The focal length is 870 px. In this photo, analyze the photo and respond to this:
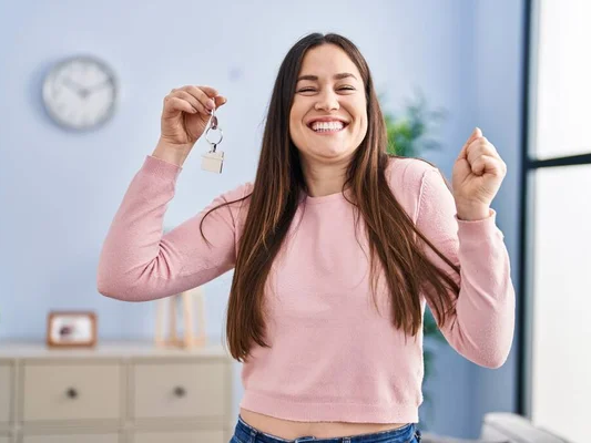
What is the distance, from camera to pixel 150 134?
374cm

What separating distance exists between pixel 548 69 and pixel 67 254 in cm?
208

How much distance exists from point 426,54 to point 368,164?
2503 millimetres

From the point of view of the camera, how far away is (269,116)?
1.62 metres

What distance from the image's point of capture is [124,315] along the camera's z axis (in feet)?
12.2

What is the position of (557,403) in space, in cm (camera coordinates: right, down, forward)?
(94, 66, 314)

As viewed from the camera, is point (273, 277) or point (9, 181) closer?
point (273, 277)

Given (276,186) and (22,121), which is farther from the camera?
(22,121)

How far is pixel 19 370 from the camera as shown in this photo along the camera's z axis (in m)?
3.28

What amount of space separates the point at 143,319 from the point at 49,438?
2.14 ft

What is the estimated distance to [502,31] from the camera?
359cm

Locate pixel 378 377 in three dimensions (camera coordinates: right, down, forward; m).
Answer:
(0.13, 0.25, 1.41)

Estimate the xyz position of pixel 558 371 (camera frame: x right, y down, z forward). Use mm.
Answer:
(944, 540, 3137)

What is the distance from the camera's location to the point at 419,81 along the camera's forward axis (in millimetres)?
3913

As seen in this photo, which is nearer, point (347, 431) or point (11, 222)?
point (347, 431)

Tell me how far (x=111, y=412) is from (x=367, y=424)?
2109 millimetres

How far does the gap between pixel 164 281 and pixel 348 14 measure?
259 centimetres

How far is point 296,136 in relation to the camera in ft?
5.13

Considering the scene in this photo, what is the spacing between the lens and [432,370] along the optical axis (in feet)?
12.7

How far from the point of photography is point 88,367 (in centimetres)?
331

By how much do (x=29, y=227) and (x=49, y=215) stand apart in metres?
0.10
